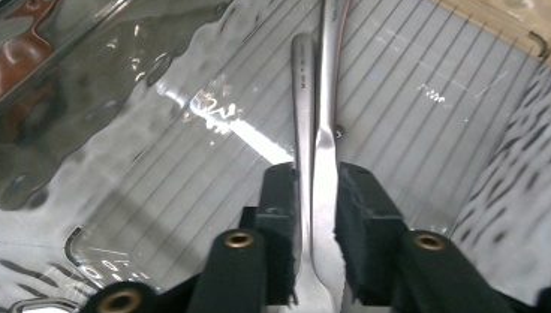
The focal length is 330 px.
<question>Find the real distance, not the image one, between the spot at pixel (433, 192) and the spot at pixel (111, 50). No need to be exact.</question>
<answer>156 mm</answer>
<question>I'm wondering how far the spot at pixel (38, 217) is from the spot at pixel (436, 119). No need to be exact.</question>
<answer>209 mm</answer>
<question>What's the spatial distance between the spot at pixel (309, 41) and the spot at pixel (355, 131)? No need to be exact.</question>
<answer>60 mm</answer>
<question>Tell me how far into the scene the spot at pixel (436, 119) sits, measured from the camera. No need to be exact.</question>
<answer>176 mm</answer>
